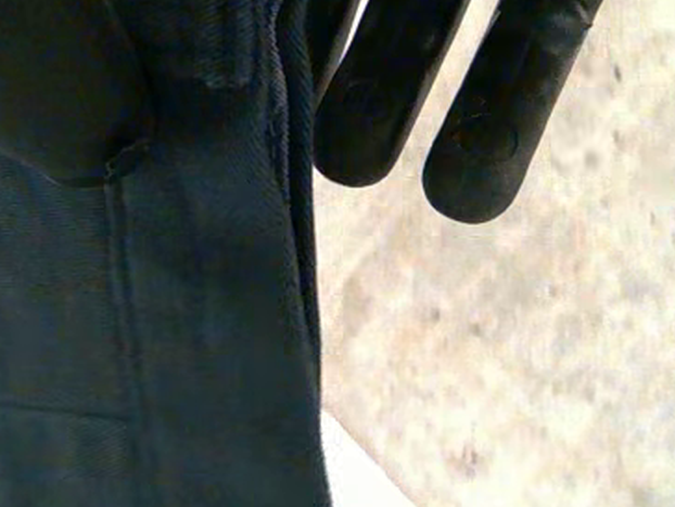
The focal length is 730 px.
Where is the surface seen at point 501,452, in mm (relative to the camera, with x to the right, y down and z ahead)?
(147, 180, 702)

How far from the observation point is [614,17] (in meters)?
0.673

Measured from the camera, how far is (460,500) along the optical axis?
71.6 centimetres

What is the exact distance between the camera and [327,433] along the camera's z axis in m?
0.728

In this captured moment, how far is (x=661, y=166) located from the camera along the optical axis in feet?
2.157

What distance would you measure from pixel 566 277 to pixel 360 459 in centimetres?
25.9

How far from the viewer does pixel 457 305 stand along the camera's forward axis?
721 mm

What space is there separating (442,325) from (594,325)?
0.438ft

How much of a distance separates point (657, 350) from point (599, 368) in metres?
0.048

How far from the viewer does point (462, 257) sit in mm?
719

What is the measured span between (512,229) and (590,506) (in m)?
0.247

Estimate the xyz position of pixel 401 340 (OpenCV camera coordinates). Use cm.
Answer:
(6.1, 8.4, 74.0)

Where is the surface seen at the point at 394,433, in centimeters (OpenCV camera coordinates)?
(5.3, 17.5, 74.2)

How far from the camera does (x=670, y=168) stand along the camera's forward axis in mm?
655

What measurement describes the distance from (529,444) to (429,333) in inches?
5.15

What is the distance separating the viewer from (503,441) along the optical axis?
703mm

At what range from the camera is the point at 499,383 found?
705 millimetres
